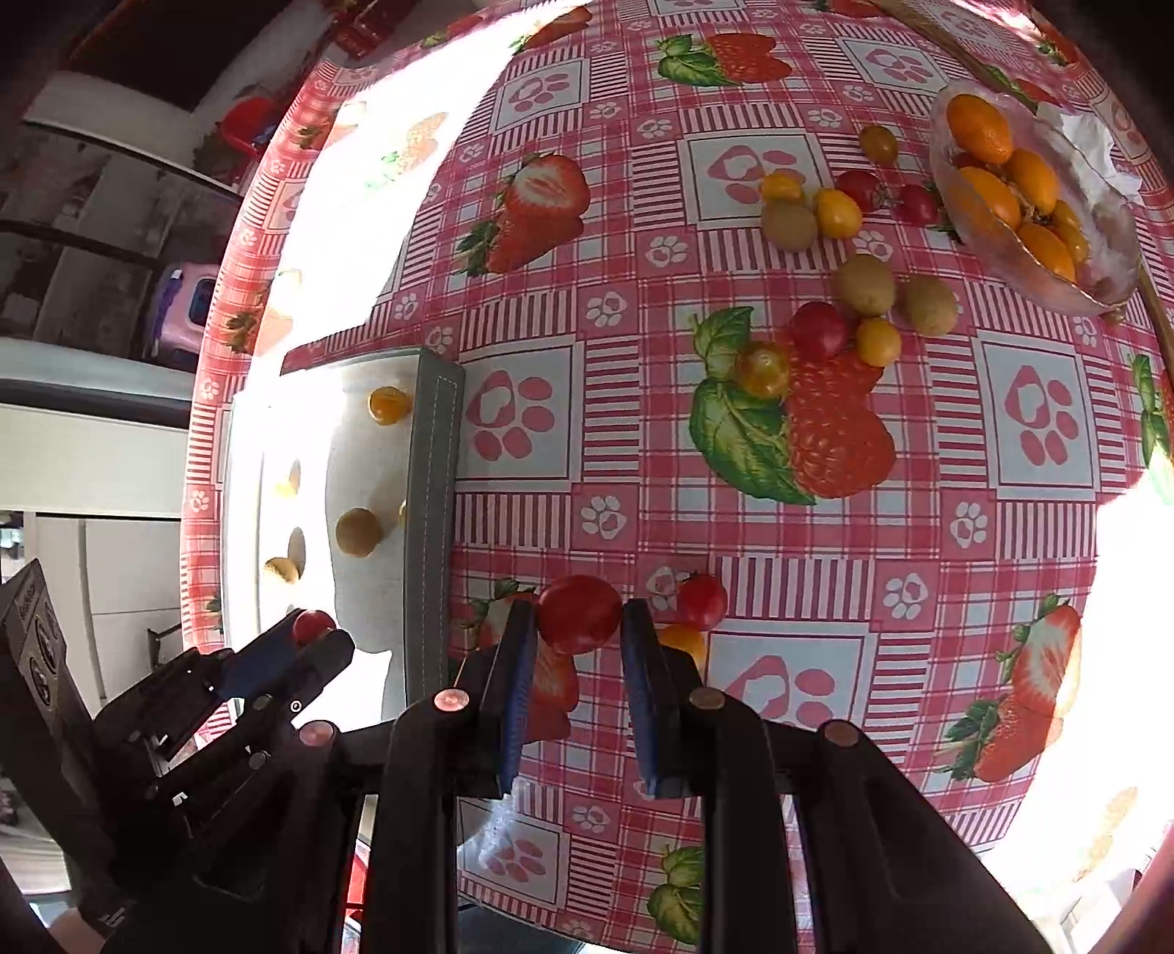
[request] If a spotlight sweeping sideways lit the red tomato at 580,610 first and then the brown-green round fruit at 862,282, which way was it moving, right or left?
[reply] Right.
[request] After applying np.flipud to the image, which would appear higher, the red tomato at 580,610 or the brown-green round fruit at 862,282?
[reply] The red tomato.
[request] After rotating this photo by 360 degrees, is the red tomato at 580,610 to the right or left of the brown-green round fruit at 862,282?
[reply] Left.
